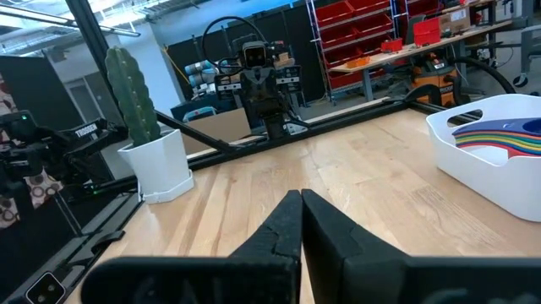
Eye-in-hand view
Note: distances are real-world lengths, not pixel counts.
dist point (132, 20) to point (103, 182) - 4.7 m
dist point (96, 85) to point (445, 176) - 5.2 m
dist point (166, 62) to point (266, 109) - 4.6 m
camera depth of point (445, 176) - 0.4 m
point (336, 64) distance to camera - 4.3 m
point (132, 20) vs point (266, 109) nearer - point (266, 109)
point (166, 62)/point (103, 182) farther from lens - point (166, 62)
